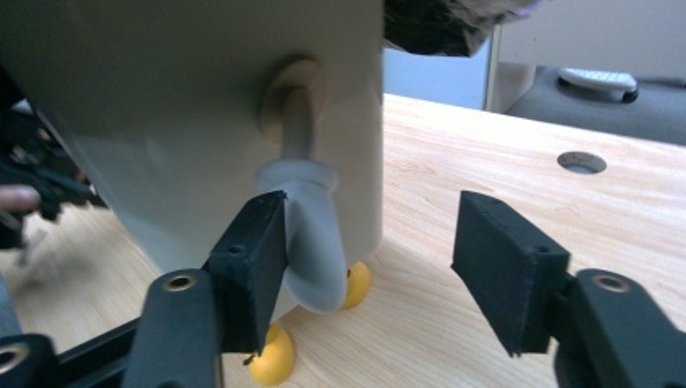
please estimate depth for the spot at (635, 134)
142.9 centimeters
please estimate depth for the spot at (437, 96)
174.8 centimeters
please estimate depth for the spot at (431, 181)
42.0 centimeters
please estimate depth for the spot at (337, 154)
18.3 centimeters
